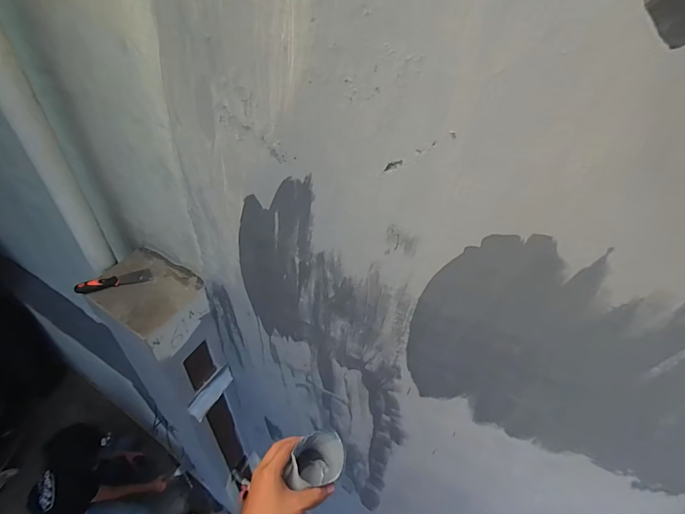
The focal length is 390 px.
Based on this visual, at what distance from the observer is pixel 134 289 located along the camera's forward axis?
104.7 cm

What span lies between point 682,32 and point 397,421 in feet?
2.91

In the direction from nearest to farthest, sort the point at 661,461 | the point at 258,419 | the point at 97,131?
the point at 661,461 < the point at 97,131 < the point at 258,419

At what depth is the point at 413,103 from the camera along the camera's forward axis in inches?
18.91

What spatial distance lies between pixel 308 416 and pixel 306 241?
30.90 inches

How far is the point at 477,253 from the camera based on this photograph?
57.0 cm

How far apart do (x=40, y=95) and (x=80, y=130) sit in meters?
0.14

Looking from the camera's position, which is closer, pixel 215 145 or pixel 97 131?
pixel 215 145

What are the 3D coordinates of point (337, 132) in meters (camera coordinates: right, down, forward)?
(-0.010, -0.174, 0.550)

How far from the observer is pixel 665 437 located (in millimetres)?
602

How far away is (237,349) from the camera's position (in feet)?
4.07

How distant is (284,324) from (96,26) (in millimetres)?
737

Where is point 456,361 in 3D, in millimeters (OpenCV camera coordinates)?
(202, 191, 741)

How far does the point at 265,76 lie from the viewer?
558 millimetres

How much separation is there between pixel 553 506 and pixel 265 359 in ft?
3.17

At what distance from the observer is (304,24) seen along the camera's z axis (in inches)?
18.89

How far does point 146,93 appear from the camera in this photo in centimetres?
72.4

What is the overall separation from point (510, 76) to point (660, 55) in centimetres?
11.3

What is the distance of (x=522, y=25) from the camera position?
1.272 ft

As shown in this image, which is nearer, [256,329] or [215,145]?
[215,145]

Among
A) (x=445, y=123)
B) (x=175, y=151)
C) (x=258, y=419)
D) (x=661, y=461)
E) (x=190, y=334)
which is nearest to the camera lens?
(x=445, y=123)

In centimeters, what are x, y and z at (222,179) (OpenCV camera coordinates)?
(-23.8, -15.3, 74.9)

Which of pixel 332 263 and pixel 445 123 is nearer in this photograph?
pixel 445 123
